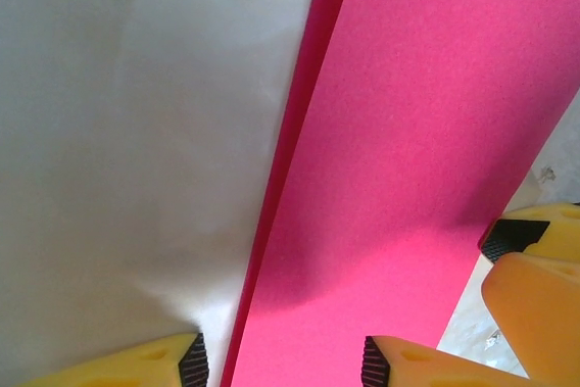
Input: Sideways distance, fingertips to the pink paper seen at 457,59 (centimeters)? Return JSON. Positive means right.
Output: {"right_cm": 4}
